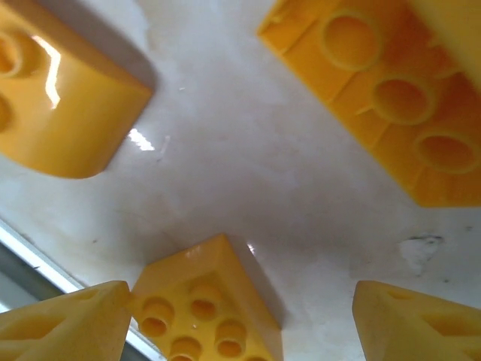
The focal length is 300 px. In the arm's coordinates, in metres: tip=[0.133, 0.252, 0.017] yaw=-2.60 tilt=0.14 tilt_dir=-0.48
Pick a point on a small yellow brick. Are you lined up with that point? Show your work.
Small yellow brick: pixel (206, 309)
Where the gripper would land: (242, 295)
Offset right in the picture ≈ -0.010 m
Offset up in the picture ≈ 0.001 m
Picture right, in the arm's axes = (cos(yaw), sin(yaw)) = (cos(-2.60), sin(-2.60)) = (-0.857, -0.516)
Picture up, in the arm's axes = (-sin(yaw), cos(yaw)) = (0.516, -0.857)
Move = offset right · picture right + offset up · picture up = -0.010 · (-0.857, -0.516) + 0.001 · (0.516, -0.857) = (0.009, 0.004) m
New position = tip + move = (0.133, 0.252) + (0.009, 0.004) = (0.142, 0.256) m
Distance to move = √(0.009² + 0.004²) = 0.010 m
Lined up (within 0.02 m)? 0.010 < 0.02, so yes
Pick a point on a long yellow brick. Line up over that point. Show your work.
Long yellow brick: pixel (391, 91)
Where the gripper would land: (242, 295)
Offset right in the picture ≈ 0.032 m
Offset up in the picture ≈ 0.063 m
Picture right, in the arm's axes = (cos(yaw), sin(yaw)) = (cos(-2.60), sin(-2.60)) = (-0.857, -0.516)
Picture up, in the arm's axes = (-sin(yaw), cos(yaw)) = (0.516, -0.857)
Move = offset right · picture right + offset up · picture up = 0.032 · (-0.857, -0.516) + 0.063 · (0.516, -0.857) = (0.005, -0.071) m
New position = tip + move = (0.133, 0.252) + (0.005, -0.071) = (0.138, 0.181) m
Distance to move = √(0.005² + (-0.071)²) = 0.071 m
Lined up already (within 0.02 m)? 0.071 ≥ 0.02, so no
